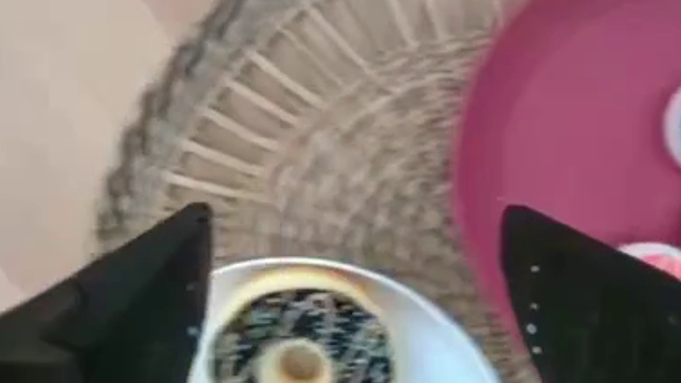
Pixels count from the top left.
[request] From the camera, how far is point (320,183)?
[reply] 27.1cm.
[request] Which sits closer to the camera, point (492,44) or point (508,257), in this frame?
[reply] Point (508,257).
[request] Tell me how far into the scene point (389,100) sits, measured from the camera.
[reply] 26.7cm.
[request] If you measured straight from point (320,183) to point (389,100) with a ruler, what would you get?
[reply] 5.0cm.
